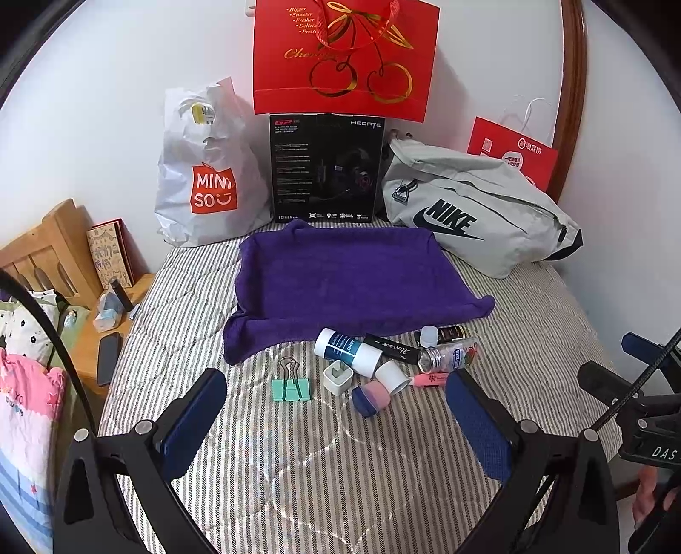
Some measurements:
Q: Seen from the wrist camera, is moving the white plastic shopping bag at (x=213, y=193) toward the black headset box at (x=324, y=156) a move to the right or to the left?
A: right
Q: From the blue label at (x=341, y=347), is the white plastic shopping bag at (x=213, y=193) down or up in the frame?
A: up
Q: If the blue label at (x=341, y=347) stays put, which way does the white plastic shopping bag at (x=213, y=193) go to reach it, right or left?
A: right
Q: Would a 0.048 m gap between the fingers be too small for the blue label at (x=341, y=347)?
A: no
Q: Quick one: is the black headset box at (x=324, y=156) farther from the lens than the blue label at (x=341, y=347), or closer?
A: farther
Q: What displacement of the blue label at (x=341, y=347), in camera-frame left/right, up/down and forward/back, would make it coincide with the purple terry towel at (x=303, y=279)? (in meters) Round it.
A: 0.06 m left, 0.08 m up and 0.12 m forward
